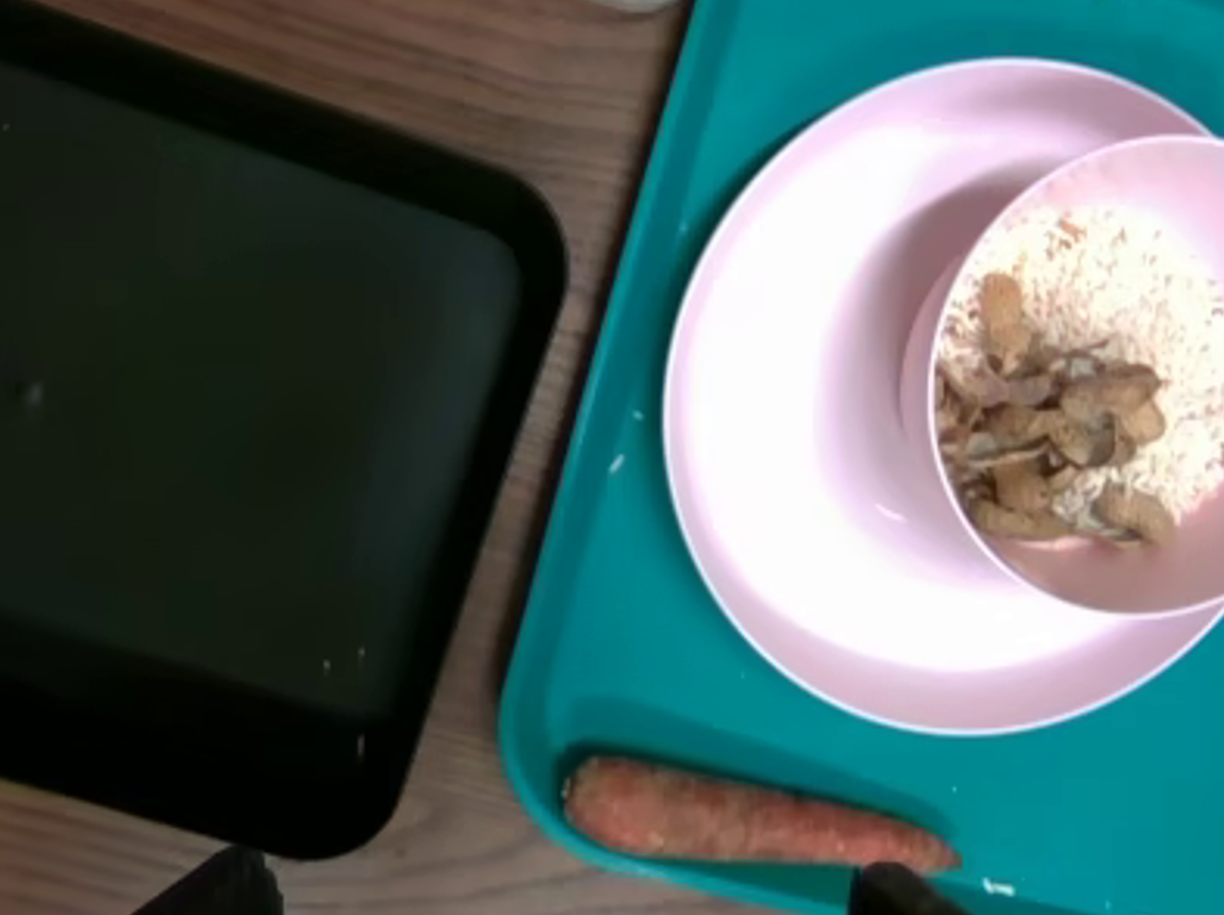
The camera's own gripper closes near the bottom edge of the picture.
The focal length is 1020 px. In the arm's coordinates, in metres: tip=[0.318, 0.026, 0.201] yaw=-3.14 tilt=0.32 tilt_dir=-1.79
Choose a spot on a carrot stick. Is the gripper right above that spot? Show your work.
Carrot stick: pixel (752, 820)
Where the gripper would land: (513, 562)
Gap right in the picture: about 0.069 m
Gap up in the picture: about -0.072 m
Picture right, in the arm's axes = (cos(yaw), sin(yaw)) = (cos(-3.14), sin(-3.14)) = (-1.000, -0.002)
Picture up, in the arm's axes = (-sin(yaw), cos(yaw)) = (0.002, -1.000)
Move = gap right * picture right + gap up * picture up = 0.069 * (-1.000, -0.002) + (-0.072) * (0.002, -1.000) = (-0.069, 0.072) m
Goal = tip + move = (0.318, 0.026) + (-0.069, 0.072) = (0.249, 0.098) m
Length of the move = sqrt((-0.069)^2 + 0.072^2) = 0.100 m
Lined up (within 0.02 m)? 0.100 >= 0.02, so no
